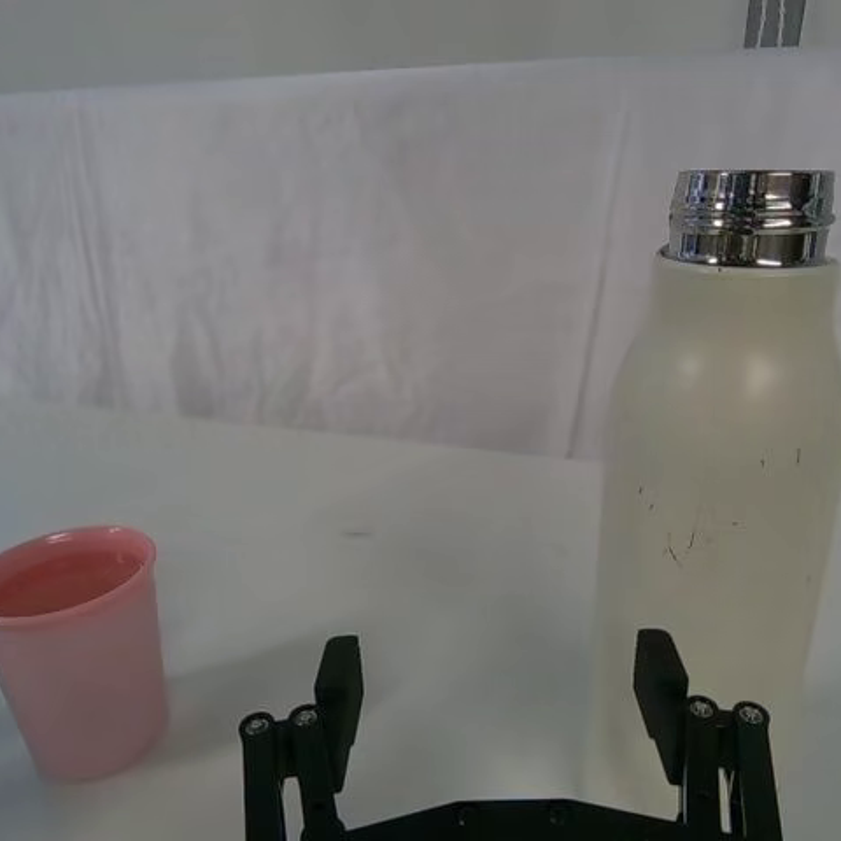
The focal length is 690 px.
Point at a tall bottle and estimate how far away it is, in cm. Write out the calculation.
Position in the image: (729, 407)
Endpoints: (605, 483), (838, 499)
Apparent span = sqrt((838 - 605)^2 + (499 - 483)^2) = 234 px
Physical span: about 6.3 cm
Depth = focal length * physical span / apparent span = 690 * 6.3 / 234 = 18.6 cm
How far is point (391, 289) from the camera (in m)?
0.623
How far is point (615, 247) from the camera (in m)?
0.553
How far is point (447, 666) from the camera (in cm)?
33.0
